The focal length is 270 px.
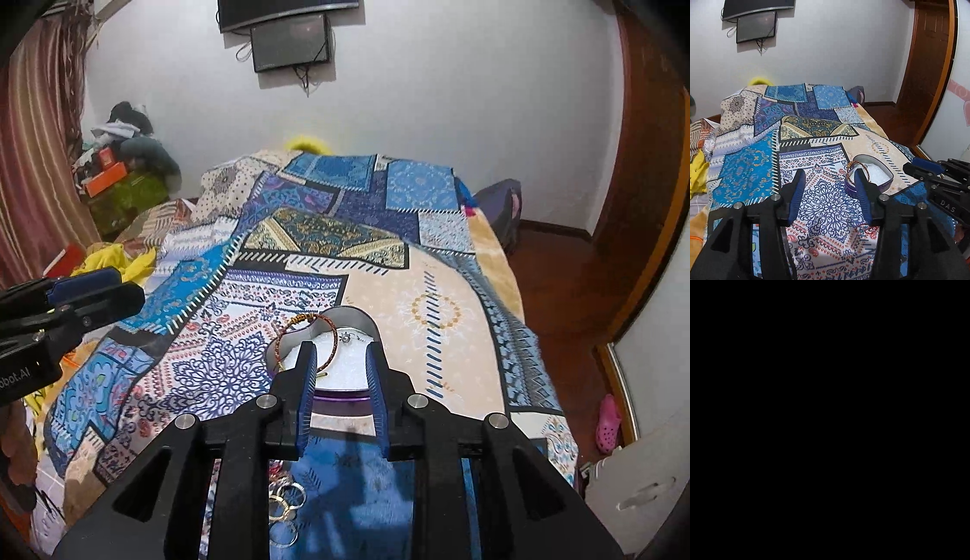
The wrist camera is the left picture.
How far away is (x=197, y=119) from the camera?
1.231 metres

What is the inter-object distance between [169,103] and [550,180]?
245.6cm

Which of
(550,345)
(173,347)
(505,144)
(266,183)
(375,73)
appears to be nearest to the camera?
(173,347)

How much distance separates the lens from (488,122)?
1.119 metres

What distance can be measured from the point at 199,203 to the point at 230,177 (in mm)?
121

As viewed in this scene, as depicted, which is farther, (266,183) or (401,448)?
(266,183)

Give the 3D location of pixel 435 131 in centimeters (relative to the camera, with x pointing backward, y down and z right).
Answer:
(-121.5, -79.7, 48.8)

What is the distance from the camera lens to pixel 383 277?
0.331m

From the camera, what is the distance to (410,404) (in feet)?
0.247

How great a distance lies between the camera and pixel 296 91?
113.7 centimetres

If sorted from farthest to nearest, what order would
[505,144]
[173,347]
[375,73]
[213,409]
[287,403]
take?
[505,144]
[375,73]
[173,347]
[213,409]
[287,403]

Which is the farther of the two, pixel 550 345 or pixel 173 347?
pixel 550 345

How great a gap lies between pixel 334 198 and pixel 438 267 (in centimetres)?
40.8

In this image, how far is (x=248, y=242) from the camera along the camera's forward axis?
38.0cm

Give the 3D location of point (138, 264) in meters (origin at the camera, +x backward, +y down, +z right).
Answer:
(-0.540, -0.043, -0.533)

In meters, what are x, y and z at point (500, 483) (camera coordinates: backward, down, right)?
(-0.042, 0.048, 0.038)

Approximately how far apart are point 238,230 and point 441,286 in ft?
1.379

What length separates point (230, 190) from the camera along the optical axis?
59.0 centimetres

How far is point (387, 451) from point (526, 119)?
171.4 cm

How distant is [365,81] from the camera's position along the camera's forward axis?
3.541ft

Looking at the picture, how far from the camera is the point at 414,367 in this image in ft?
0.726

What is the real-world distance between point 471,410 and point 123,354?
343 mm

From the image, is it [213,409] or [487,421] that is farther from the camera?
[213,409]
